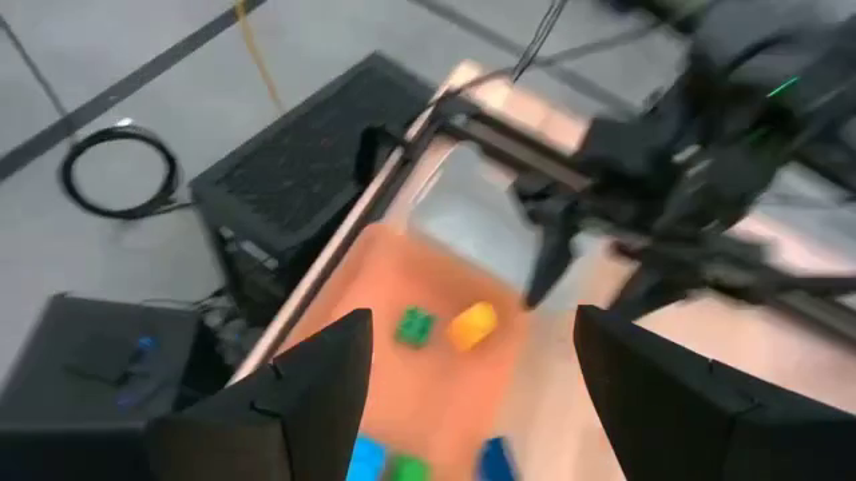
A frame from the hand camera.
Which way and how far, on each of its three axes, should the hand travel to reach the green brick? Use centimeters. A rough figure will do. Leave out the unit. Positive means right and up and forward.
(-3, -17, 29)

